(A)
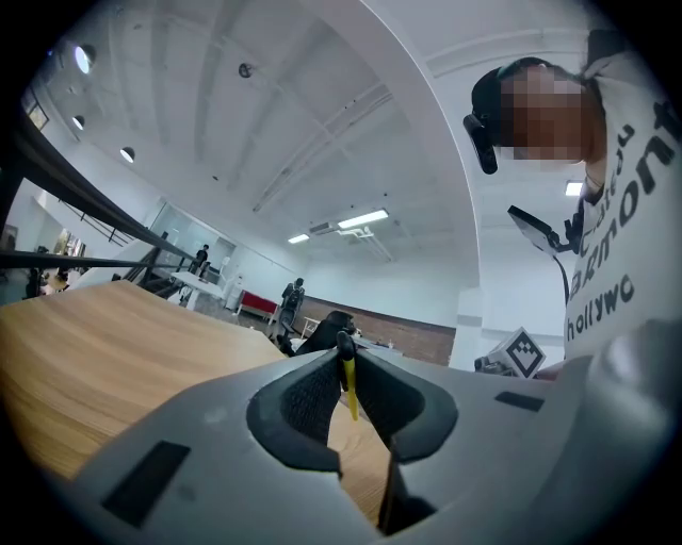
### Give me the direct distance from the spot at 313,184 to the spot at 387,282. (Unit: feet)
9.2 ft

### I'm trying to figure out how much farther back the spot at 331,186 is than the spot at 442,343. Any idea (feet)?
2.0 ft

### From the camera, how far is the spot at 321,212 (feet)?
13.4 ft

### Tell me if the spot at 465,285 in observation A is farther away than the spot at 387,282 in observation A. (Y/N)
N

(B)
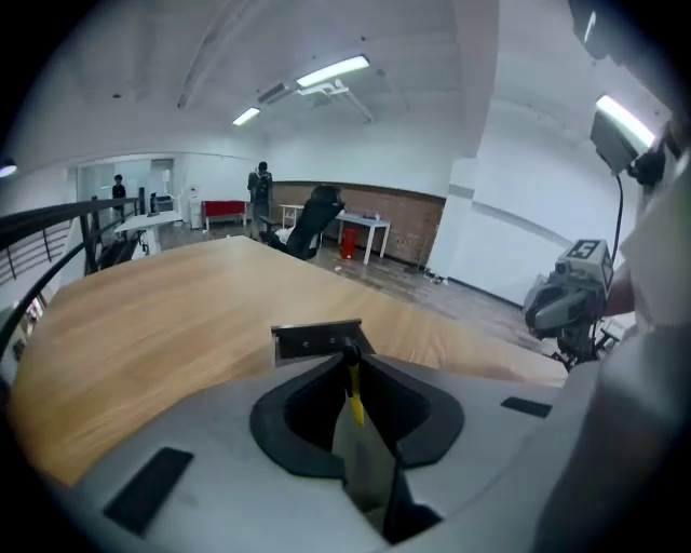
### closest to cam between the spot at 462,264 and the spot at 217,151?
the spot at 462,264

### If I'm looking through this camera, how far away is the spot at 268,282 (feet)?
1.2 ft

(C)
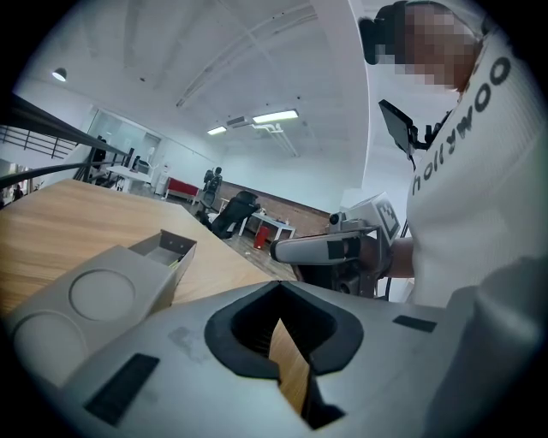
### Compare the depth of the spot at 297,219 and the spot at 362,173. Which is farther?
the spot at 297,219

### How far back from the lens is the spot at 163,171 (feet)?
12.3 ft

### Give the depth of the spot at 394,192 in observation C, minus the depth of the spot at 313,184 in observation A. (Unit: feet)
-3.5 ft

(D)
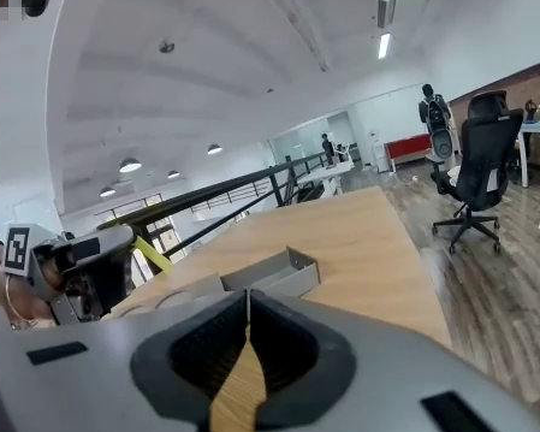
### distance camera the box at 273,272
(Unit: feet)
1.4 ft

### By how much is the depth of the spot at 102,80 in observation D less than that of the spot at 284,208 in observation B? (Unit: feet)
6.5 ft

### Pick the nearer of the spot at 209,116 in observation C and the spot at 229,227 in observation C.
the spot at 229,227 in observation C

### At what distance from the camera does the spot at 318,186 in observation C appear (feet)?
10.7 ft

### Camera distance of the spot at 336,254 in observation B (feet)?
10.1 ft

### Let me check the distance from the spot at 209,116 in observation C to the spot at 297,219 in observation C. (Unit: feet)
15.6 ft

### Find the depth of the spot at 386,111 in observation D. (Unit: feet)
13.5 ft

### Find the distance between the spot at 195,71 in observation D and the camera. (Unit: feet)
9.7 ft

